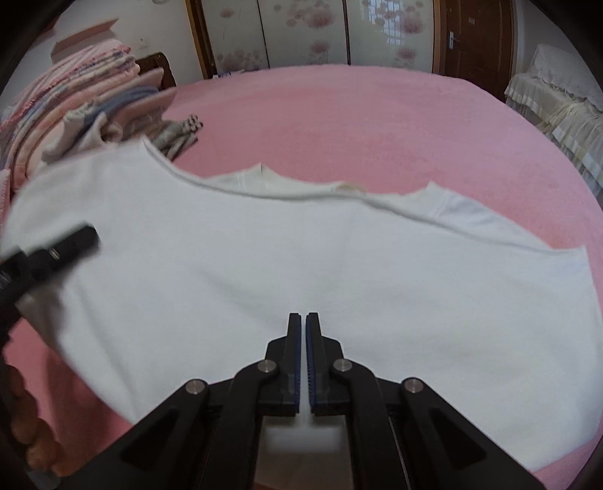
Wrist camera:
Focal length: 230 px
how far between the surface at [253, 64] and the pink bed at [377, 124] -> 203.5 centimeters.
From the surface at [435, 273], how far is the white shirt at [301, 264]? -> 8.8 centimeters.
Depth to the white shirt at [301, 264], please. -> 14.9 centimeters.
